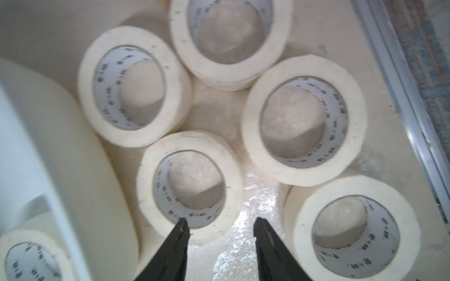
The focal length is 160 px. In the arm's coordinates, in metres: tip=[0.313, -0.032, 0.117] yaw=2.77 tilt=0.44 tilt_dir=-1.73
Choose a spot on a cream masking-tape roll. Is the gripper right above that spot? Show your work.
Cream masking-tape roll: at (260, 20)
Where the gripper would land: (230, 189)
Gap right in the picture ≈ 0.032 m
Gap up in the picture ≈ 0.176 m
Picture right, in the arm's axes = (cos(yaw), sin(yaw)) = (cos(2.77), sin(2.77)) = (-0.932, 0.363)
Picture up, in the arm's axes = (-sin(yaw), cos(yaw)) = (-0.363, -0.932)
Move = gap right × picture right + gap up × picture up = 0.032 × (-0.932, 0.363) + 0.176 × (-0.363, -0.932) = (-0.094, -0.152) m
Target = tip + move = (0.313, -0.032) + (-0.094, -0.152) = (0.219, -0.184) m
Distance to move = √((-0.094)² + (-0.152)²) = 0.179 m
Lined up (within 0.02 m)? 0.179 ≥ 0.02, so no
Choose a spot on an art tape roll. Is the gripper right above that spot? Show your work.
Art tape roll: at (125, 46)
Where the gripper would land: (230, 189)
Gap right in the picture ≈ -0.108 m
Gap up in the picture ≈ 0.137 m
Picture right, in the arm's axes = (cos(yaw), sin(yaw)) = (cos(2.77), sin(2.77)) = (-0.932, 0.363)
Picture up, in the arm's axes = (-sin(yaw), cos(yaw)) = (-0.363, -0.932)
Move = gap right × picture right + gap up × picture up = -0.108 × (-0.932, 0.363) + 0.137 × (-0.363, -0.932) = (0.051, -0.167) m
Target = tip + move = (0.313, -0.032) + (0.051, -0.167) = (0.364, -0.199) m
Distance to move = √(0.051² + (-0.167)²) = 0.175 m
Lined up (within 0.02 m)? 0.175 ≥ 0.02, so no
